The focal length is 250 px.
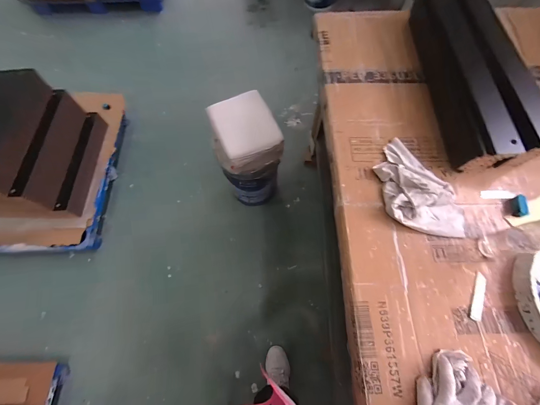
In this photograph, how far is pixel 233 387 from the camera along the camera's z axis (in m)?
1.040

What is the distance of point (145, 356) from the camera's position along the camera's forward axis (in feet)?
3.963

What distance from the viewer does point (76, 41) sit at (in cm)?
154.5

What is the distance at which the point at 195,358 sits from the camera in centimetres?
129.0

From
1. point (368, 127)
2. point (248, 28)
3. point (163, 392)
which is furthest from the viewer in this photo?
point (248, 28)

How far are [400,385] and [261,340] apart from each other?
769 millimetres

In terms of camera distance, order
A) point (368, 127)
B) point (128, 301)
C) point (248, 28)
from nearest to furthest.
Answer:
point (368, 127) → point (128, 301) → point (248, 28)

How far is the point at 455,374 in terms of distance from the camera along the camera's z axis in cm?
44.0

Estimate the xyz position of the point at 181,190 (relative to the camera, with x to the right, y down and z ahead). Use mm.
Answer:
(-631, -89, 1775)

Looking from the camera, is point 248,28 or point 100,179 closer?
point 100,179

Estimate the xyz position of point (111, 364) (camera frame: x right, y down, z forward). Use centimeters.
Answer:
(-72.2, 73.6, 112.6)

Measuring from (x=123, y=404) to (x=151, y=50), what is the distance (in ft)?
6.629

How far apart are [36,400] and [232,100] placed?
1241 millimetres

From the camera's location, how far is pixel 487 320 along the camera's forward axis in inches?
19.51

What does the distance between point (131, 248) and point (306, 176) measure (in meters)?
1.082

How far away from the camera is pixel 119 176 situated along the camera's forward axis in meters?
1.364

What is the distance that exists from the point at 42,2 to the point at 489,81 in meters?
2.314

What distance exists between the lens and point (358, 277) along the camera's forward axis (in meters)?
0.528

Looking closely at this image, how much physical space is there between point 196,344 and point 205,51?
201.2 cm

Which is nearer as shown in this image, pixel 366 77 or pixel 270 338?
pixel 366 77

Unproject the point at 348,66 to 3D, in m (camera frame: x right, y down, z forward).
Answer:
(0.235, -0.406, 0.739)

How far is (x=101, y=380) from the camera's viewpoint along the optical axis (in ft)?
3.544
